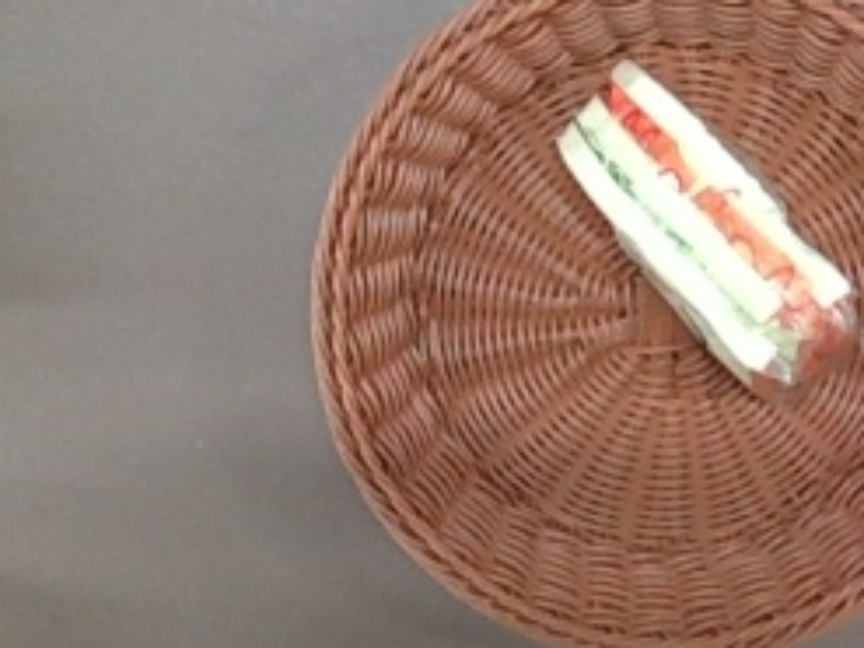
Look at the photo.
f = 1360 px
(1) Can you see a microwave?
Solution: nope
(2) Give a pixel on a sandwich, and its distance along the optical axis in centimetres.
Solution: <704, 232>, 49.8 centimeters
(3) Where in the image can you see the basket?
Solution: <491, 436>
